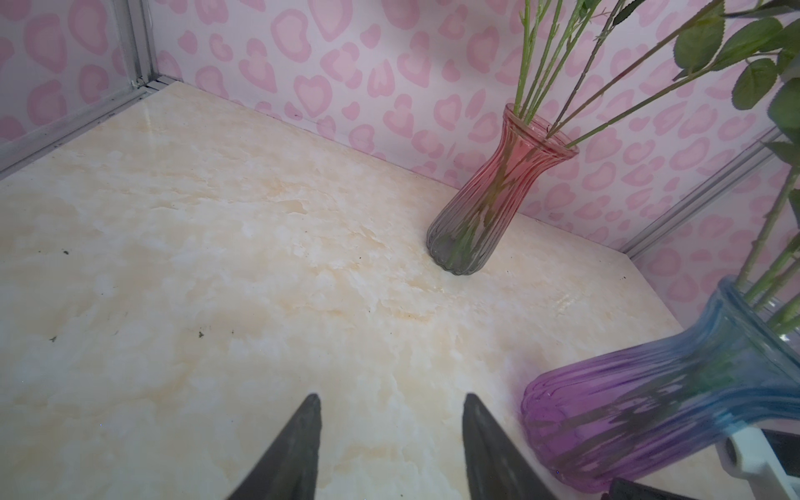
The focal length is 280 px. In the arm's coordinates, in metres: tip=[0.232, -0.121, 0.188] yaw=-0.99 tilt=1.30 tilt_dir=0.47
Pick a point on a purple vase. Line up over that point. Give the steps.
Purple vase: pixel (623, 412)
Going straight down, the gripper lands at: (293, 497)
Gap right in the picture ≈ 0.249 m
Gap up in the picture ≈ 0.049 m
Picture right, in the arm's axes = (cos(yaw), sin(yaw)) = (cos(-0.99), sin(-0.99)) = (0.549, -0.836)
Picture up, in the arm's axes = (-sin(yaw), cos(yaw)) = (0.836, 0.549)
Move = gap right × picture right + gap up × picture up = 0.249 × (0.549, -0.836) + 0.049 × (0.836, 0.549) = (0.178, -0.181) m
Goal = tip + move = (0.232, -0.121) + (0.178, -0.181) = (0.410, -0.302) m
Length of the move = √(0.178² + (-0.181)²) = 0.254 m
Lined up before the move (within 0.02 m)? 0.254 ≥ 0.02, so no
